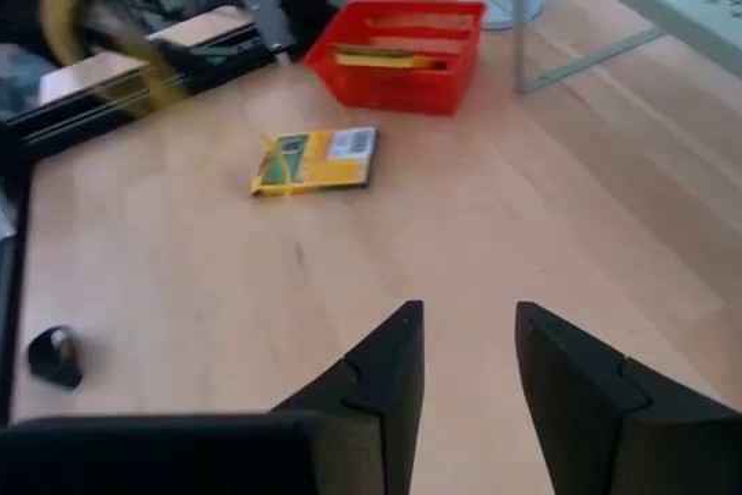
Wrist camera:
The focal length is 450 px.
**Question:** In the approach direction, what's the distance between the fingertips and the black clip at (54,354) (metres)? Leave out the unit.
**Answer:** 0.186

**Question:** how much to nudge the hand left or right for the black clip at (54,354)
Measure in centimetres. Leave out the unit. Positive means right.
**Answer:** -29.6

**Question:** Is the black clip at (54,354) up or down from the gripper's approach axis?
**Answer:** down

